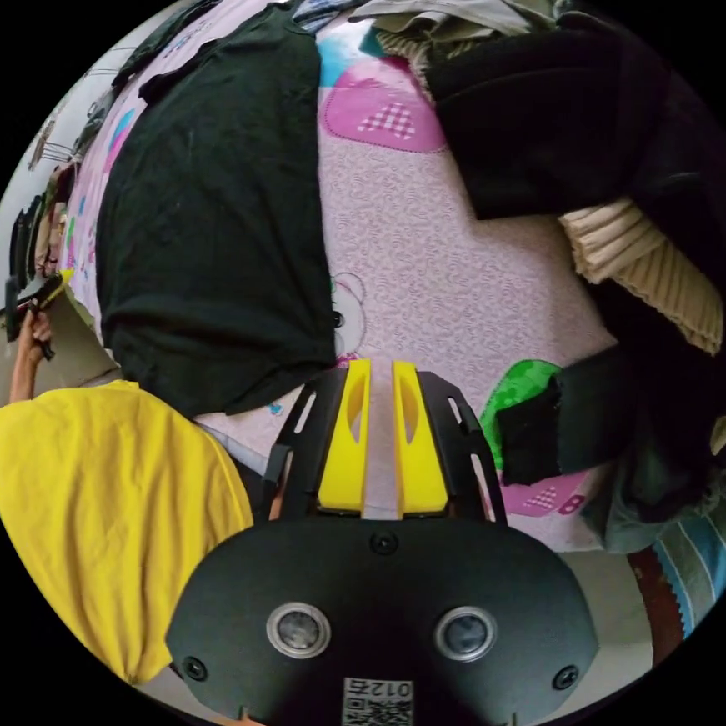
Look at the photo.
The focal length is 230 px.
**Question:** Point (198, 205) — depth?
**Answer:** 0.24m

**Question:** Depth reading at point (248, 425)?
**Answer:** 0.34m

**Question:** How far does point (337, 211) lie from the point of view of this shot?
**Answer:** 0.22m

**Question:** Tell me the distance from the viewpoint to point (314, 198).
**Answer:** 0.21m

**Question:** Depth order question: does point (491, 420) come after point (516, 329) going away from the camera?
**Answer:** yes

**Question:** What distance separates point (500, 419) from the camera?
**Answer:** 0.23m

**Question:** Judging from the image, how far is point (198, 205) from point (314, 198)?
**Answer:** 0.19m

